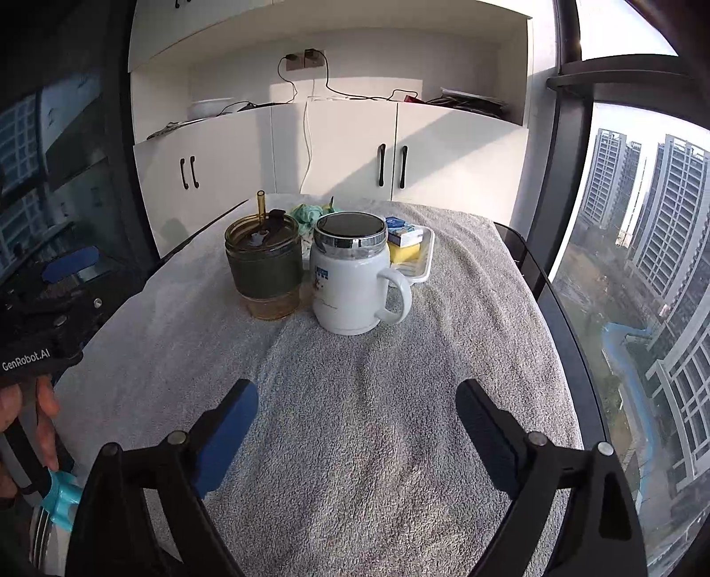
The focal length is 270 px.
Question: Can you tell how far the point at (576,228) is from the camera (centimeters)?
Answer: Approximately 60.8cm

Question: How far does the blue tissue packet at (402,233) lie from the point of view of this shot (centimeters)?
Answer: Approximately 40.7cm

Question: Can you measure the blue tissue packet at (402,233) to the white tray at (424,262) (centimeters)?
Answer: Approximately 5.7cm

